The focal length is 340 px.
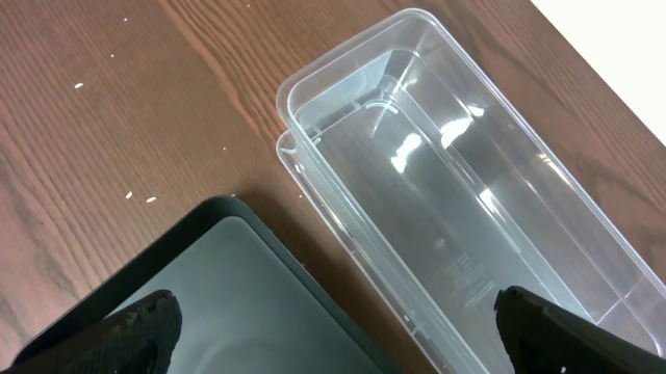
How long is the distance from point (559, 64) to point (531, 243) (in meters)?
0.21

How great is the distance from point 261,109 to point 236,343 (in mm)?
203

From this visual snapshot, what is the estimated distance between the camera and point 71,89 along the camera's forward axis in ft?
0.98

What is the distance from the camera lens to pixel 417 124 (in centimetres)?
32.8

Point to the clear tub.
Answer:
(457, 197)

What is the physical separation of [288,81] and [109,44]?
0.22m

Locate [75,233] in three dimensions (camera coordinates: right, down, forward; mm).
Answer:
(-211, 36, 271)

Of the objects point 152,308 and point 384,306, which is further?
point 384,306

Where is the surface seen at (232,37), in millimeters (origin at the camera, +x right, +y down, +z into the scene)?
(-102, -148, 331)

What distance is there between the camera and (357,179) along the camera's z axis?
0.31 metres

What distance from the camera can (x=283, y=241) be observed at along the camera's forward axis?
0.29 m

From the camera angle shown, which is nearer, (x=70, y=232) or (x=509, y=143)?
(x=70, y=232)

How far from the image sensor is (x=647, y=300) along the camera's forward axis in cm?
31.9

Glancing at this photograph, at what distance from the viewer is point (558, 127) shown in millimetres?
354

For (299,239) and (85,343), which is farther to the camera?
(299,239)

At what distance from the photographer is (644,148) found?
0.36m

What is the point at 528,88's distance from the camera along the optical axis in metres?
0.36

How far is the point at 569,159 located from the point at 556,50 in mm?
130
